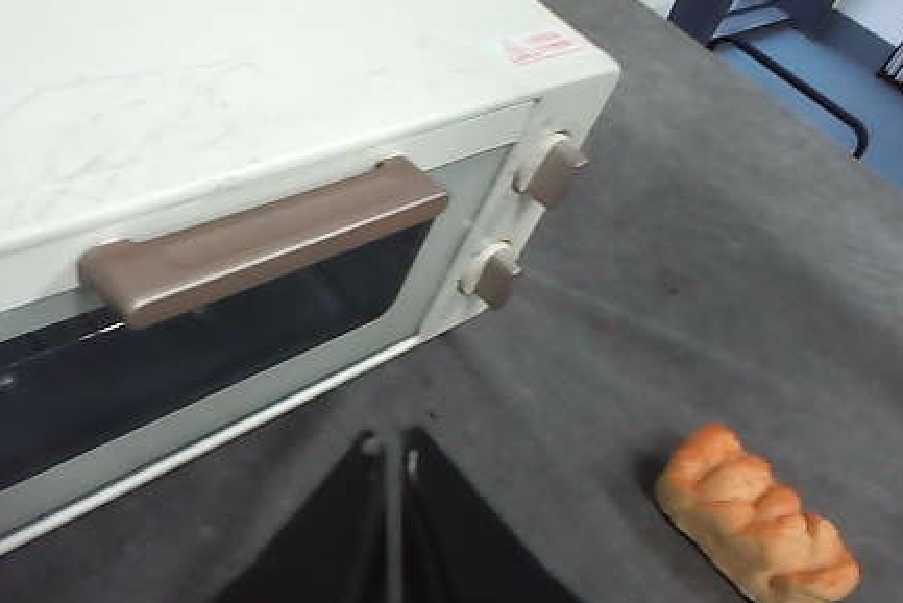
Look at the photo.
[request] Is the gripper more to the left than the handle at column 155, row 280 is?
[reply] no
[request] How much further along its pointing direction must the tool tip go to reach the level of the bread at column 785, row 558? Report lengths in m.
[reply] 0.281 meters
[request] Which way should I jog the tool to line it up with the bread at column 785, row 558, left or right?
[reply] right
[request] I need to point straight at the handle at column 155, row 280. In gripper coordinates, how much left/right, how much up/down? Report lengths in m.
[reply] left by 0.071 meters; down by 0.039 meters
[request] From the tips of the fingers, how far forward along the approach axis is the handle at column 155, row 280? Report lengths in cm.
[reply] 14.9 centimeters
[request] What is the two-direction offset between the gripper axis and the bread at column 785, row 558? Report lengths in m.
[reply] right by 0.193 meters; down by 0.247 meters
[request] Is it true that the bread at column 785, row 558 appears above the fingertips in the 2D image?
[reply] no
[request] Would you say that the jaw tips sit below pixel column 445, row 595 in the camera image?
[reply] no
